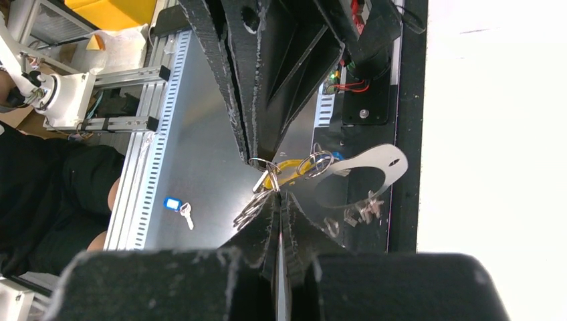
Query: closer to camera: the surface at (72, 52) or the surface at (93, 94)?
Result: the surface at (93, 94)
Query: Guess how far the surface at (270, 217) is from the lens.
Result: about 4.1 in
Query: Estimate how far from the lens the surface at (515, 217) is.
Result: about 13.4 in
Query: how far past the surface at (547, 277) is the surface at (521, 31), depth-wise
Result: about 2.7 in
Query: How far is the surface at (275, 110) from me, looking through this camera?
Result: about 6.0 in
